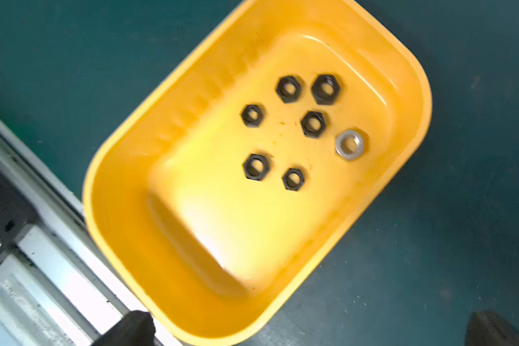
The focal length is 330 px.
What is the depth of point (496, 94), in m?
0.309
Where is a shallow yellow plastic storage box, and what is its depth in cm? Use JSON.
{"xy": [212, 240], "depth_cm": 28.9}
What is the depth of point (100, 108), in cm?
31.7
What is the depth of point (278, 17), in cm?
28.9
